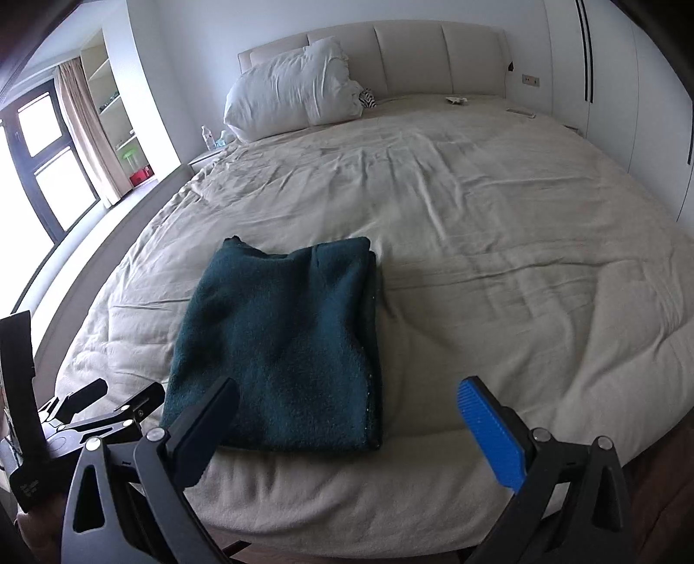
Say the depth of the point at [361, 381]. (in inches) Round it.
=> Around 8 in.
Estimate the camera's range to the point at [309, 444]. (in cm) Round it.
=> 19 cm.
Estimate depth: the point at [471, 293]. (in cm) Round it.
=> Around 28 cm.
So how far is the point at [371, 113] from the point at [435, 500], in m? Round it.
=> Approximately 1.48 m.
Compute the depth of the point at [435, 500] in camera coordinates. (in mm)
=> Looks like 159 mm.
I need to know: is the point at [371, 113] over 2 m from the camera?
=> no
